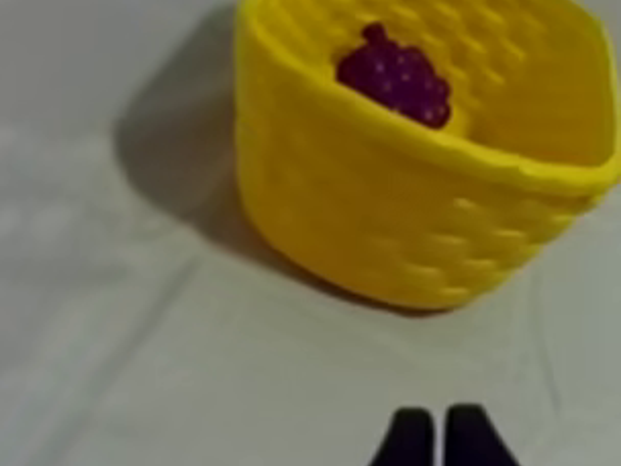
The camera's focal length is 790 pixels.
[request] When you look at this picture and think about how far things are from the camera, which would you say is nearer, the grapes near [391, 70] or the yellow basket near [409, 225]?
[reply] The yellow basket
[request] Which one is more in the foreground, the surface at [554, 174] or the surface at [231, 27]?
[reply] The surface at [554, 174]
[request] Could you estimate how far the surface at [23, 464] is from the camera (cm)? No need to be exact. Don't use digits.
[reply] Twenty-nine centimetres
[request] depth of the surface at [389, 307] relative to the surface at [195, 370], how much more
I need it in cm. No need to be exact. Don't use digits.
[reply] Six centimetres
[request] How far away from the viewer does the surface at [589, 272] sit (cm)? No need to be exact. Don't use digits.
[reply] Forty-six centimetres
[request] The surface at [7, 80] — depth (cm)? No need to be exact. Don't use digits.
[reply] Forty-four centimetres
